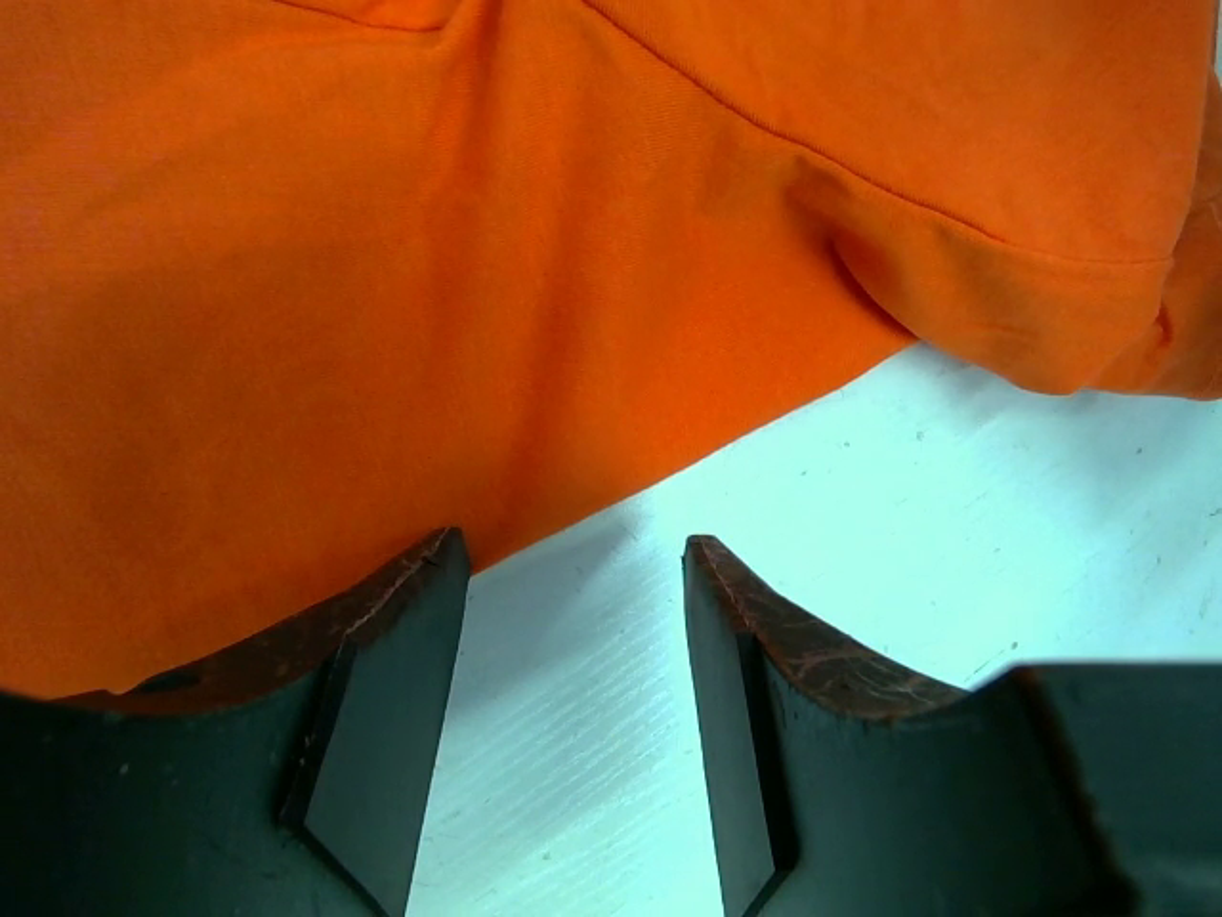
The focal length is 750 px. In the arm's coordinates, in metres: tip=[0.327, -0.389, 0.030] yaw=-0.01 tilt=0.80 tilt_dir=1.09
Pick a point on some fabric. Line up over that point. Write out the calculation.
Fabric: at (367, 272)
Spot straight below the gripper: (554, 538)
Gap right in the picture ~ -0.035 m
Gap up in the picture ~ 0.054 m
Picture right, in the arm's axes = (cos(yaw), sin(yaw)) = (cos(-0.01), sin(-0.01)) = (1.000, -0.010)
Picture up, in the arm's axes = (-sin(yaw), cos(yaw)) = (0.010, 1.000)
Move = gap right * picture right + gap up * picture up = -0.035 * (1.000, -0.010) + 0.054 * (0.010, 1.000) = (-0.034, 0.054) m
Goal = tip + move = (0.327, -0.389) + (-0.034, 0.054) = (0.293, -0.335) m
Length of the move = sqrt((-0.034)**2 + 0.054**2) = 0.064 m
Lined up to begin with (within 0.02 m)? 0.064 >= 0.02, so no
